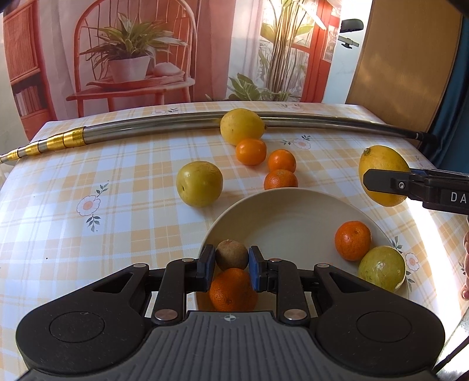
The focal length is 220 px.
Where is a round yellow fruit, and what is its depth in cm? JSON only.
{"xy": [199, 184], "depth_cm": 19.9}
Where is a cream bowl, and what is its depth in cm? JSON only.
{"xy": [281, 217], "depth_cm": 21.5}
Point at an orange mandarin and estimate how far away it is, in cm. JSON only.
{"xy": [352, 240], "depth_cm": 17.4}
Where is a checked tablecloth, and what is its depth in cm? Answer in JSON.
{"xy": [117, 205], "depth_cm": 21.7}
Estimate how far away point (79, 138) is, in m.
0.27
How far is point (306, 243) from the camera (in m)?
0.20
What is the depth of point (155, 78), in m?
0.61
